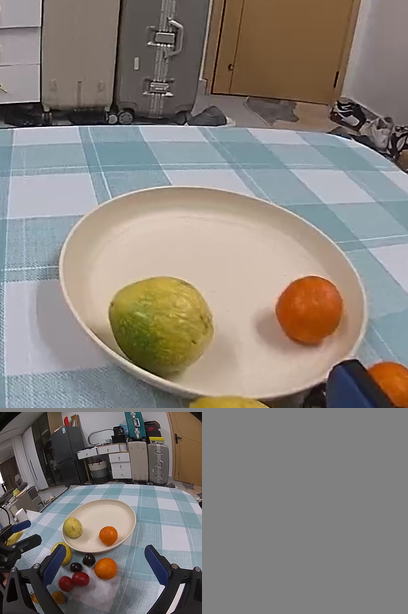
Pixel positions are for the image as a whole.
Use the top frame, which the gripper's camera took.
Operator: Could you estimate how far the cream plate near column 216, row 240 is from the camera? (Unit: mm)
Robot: 369 millimetres
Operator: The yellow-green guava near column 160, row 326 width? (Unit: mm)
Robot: 60 millimetres
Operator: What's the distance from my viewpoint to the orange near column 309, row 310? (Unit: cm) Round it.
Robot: 27 centimetres
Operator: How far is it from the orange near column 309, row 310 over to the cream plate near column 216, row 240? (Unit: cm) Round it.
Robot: 12 centimetres
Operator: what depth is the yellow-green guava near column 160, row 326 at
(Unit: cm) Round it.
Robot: 23 centimetres
